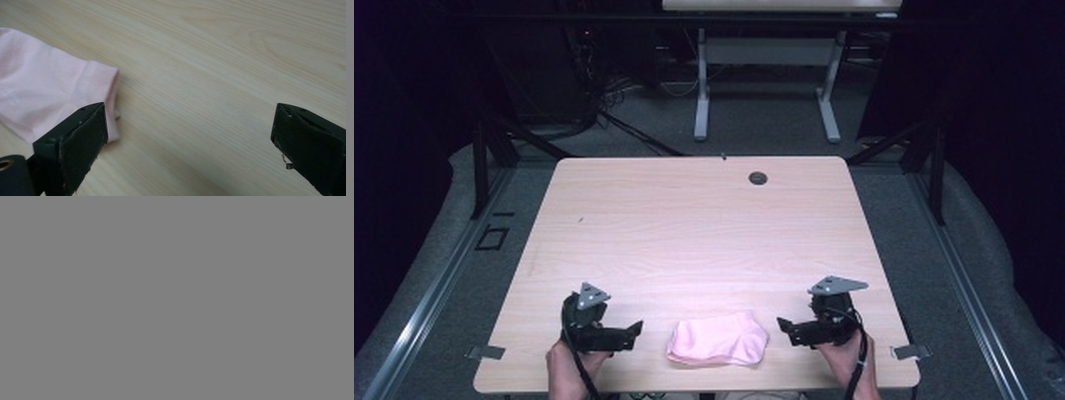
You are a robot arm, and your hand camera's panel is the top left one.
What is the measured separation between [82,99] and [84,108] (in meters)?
0.089

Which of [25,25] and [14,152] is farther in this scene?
[25,25]

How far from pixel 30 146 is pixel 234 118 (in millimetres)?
179

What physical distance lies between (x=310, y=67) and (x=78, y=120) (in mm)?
194

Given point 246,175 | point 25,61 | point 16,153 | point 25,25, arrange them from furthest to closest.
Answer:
point 25,25, point 25,61, point 16,153, point 246,175

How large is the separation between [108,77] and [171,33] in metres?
0.087

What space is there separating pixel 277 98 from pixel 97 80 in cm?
15.8

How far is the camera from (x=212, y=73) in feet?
0.559

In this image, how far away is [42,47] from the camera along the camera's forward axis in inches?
7.82

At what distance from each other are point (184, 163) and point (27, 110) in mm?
161

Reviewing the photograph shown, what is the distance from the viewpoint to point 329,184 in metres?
0.062

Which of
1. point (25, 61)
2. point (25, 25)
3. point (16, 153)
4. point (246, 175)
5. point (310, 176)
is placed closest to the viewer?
point (310, 176)

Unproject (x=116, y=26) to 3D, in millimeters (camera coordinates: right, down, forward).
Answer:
(-67, -86, 214)

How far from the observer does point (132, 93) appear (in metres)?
0.169

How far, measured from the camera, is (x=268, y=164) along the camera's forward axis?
0.131 meters

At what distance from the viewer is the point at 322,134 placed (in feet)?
0.209

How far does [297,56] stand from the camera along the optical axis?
0.170 metres

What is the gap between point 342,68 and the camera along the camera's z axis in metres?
0.160

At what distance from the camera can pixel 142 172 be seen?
137 millimetres

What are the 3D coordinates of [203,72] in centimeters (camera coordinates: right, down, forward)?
(2.9, -2.5, 17.2)

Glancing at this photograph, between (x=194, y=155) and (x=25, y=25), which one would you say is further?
(x=25, y=25)

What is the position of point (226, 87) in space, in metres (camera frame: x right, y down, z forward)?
(0.049, -0.010, 0.163)
